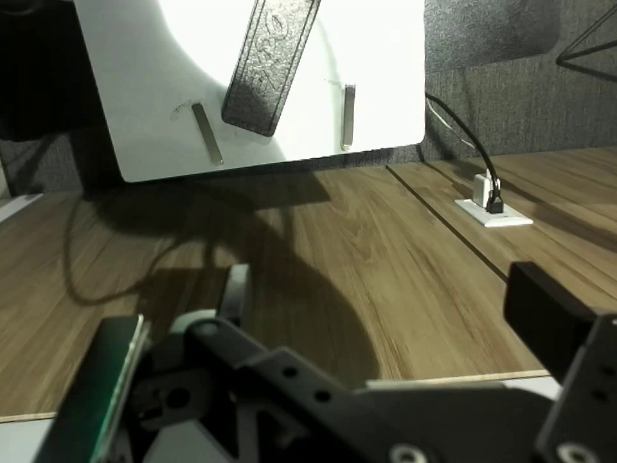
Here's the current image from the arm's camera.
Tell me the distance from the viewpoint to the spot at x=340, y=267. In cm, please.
70.0 cm.
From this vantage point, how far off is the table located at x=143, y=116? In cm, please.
44.4 cm.
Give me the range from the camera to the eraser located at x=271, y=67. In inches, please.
16.0 in.
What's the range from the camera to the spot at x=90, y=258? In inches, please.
31.5 in.
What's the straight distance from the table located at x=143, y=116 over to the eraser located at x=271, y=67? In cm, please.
13.4 cm.
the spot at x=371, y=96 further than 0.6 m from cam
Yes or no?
No.
